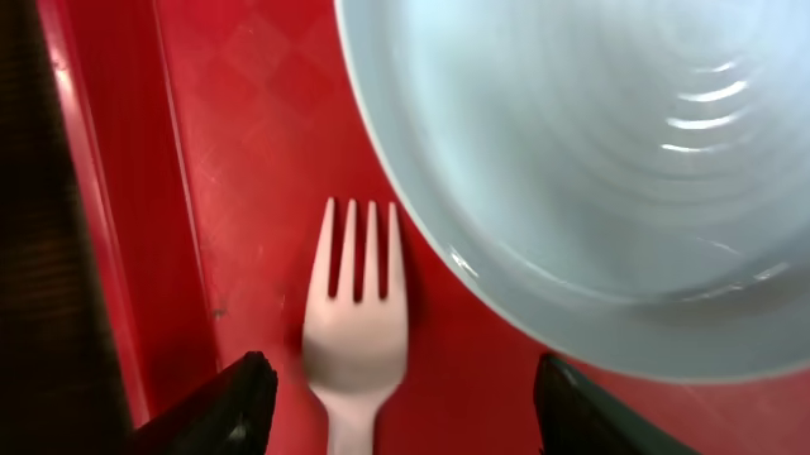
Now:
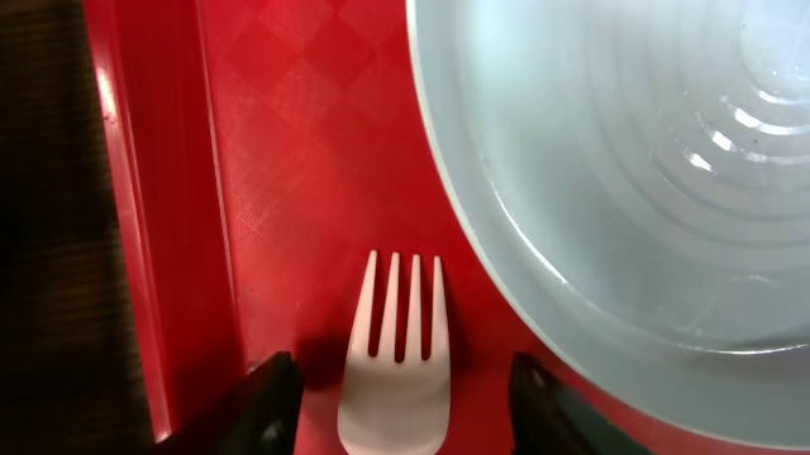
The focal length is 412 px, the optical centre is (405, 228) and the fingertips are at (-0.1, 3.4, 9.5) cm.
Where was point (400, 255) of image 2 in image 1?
[357, 202]
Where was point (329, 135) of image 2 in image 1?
[282, 89]
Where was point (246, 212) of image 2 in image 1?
[205, 163]
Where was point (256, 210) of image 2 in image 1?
[214, 160]
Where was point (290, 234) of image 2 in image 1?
[249, 183]
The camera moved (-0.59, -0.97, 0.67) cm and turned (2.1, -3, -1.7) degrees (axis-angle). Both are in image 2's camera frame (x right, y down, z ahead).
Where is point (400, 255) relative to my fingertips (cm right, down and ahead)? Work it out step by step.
In image 1: (357, 202)
Lens distortion: small
With the camera's turn undone = (357, 202) rotated by (-2.1, 3, 1.7) degrees = (379, 216)
Shift in y = 216 - 255 = -39 px
Pixels from centre = 216 - 228 = -12 px
Depth = (focal length * move down - pixels from centre * move ahead) / shift = (412 * (-0.97) - (-12) * 0.67) / (-39) = (-399.64 - (-8.04)) / (-39) = -391.6 / (-39) = 10.0 cm
Right of the camera = (x - centre x) * depth / focal length = (400 - 405) * 10.0 / 412 = -0.1 cm
Down from the camera = (y - centre y) * depth / focal length = (255 - 228) * 10.0 / 412 = 0.7 cm
Offset = (right, down, depth) - fingertips = (-0.1, 0.7, 10.0) - (-0.1, 3.4, 9.5) = (0.0, -2.7, 0.5) cm
Between the fingers? no
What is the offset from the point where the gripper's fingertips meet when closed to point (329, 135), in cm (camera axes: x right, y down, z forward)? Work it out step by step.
In image 1: (282, 89)
Lens distortion: small
With the camera's turn undone = (282, 89) rotated by (-2.1, 3, 1.7) degrees = (310, 104)
Shift in y = 104 - 135 = -31 px
Pixels from centre = 104 - 228 = -124 px
Depth = (focal length * move down - pixels from centre * move ahead) / shift = (412 * (-0.97) - (-124) * 0.67) / (-31) = (-399.64 - (-83.08)) / (-31) = -316.56 / (-31) = 10.2 cm
Right of the camera = (x - centre x) * depth / focal length = (329 - 405) * 10.2 / 412 = -1.9 cm
Down from the camera = (y - centre y) * depth / focal length = (135 - 228) * 10.2 / 412 = -2.3 cm
Offset = (right, down, depth) - fingertips = (-1.9, -2.3, 10.2) - (-0.1, 3.4, 9.5) = (-1.8, -5.7, 0.7) cm
Between the fingers? no
